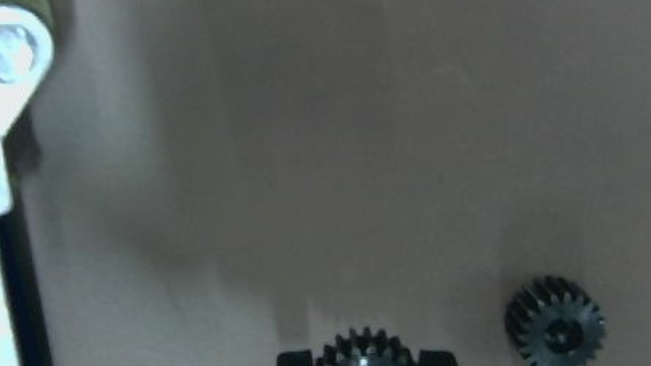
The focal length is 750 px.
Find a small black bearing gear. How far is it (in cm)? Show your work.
Location: (555, 324)
Edge pixels: (522, 290), (588, 361)
Apparent size = √((588 − 522)² + (361 − 290)²) = 97 px
True size ≈ 2.6 cm
Distance from the camera = focal length × true size ÷ apparent size = 750 × 2.6 ÷ 97 = 20.1 cm
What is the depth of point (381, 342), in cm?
15.2
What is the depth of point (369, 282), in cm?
19.1
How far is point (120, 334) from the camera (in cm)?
19.0
